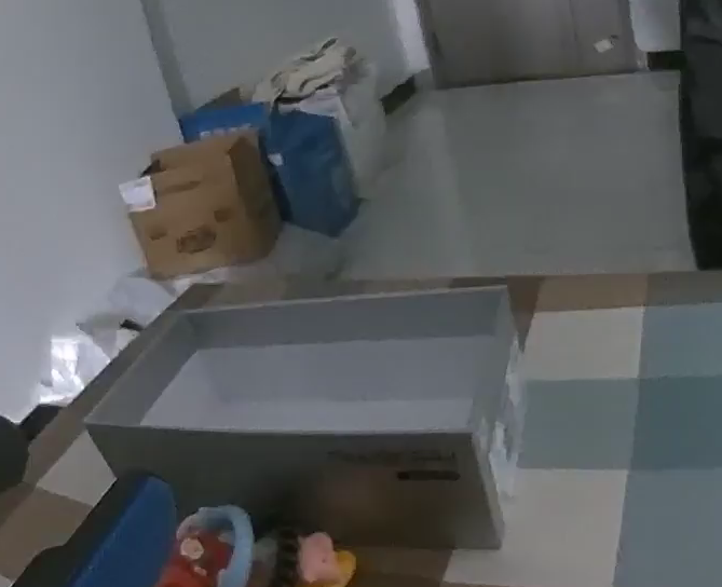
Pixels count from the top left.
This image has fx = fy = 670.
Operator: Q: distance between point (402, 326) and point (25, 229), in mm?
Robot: About 1067 mm.
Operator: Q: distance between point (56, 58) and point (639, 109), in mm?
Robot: About 1681 mm.
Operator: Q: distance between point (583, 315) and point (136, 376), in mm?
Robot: About 243 mm.
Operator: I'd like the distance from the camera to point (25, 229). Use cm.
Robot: About 114.7 cm.
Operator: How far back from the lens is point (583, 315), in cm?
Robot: About 36.1 cm.
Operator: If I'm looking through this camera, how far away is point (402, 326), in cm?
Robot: About 31.8 cm.
